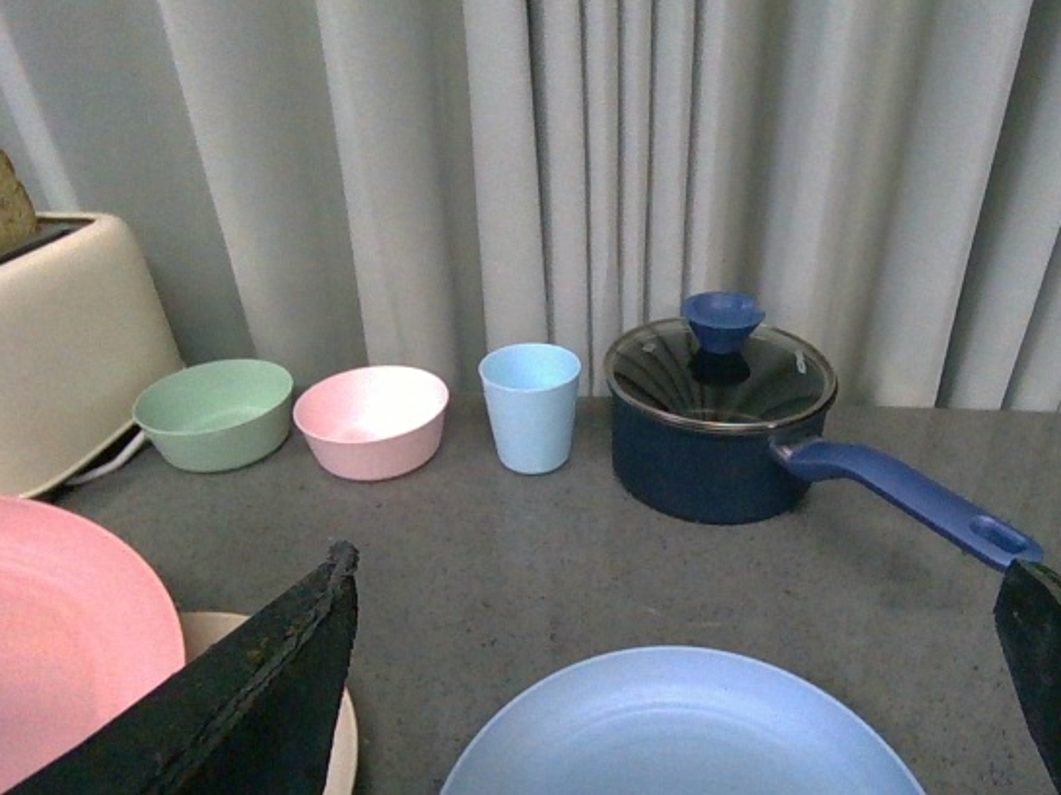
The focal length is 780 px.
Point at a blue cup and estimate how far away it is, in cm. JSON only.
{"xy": [525, 368], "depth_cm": 64.6}
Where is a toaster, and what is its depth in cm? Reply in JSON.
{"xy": [76, 329], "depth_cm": 58.1}
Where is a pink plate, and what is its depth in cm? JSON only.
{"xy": [82, 621], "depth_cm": 39.4}
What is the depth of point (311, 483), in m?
0.599
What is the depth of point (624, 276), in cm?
65.4
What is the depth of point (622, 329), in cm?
68.6
